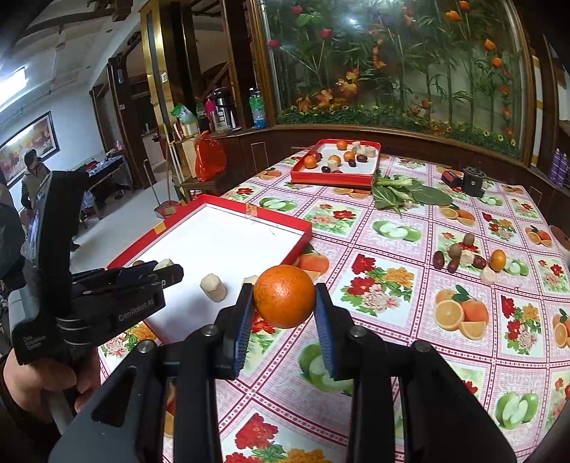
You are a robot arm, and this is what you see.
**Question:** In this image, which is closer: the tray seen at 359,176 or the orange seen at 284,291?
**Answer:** The orange.

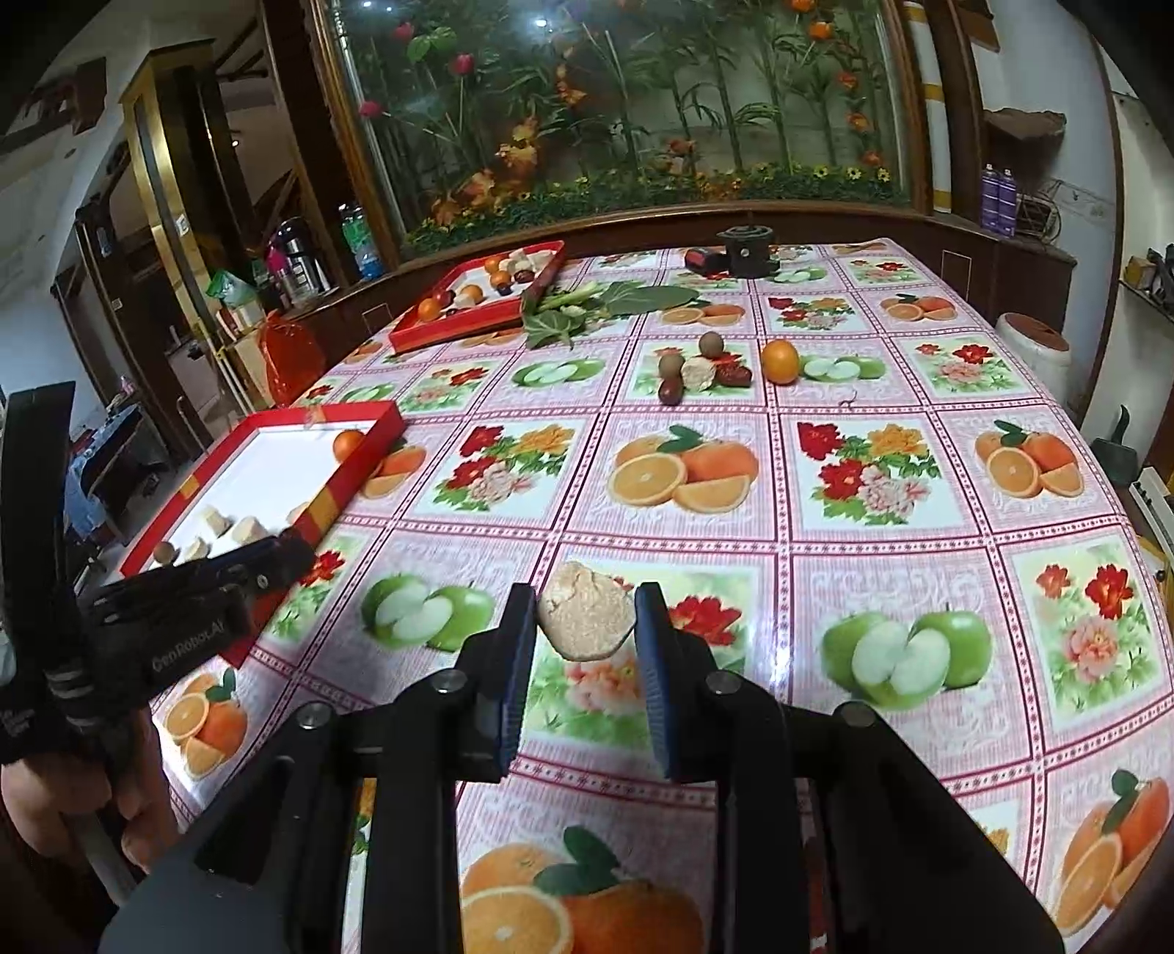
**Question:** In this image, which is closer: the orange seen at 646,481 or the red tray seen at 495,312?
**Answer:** The orange.

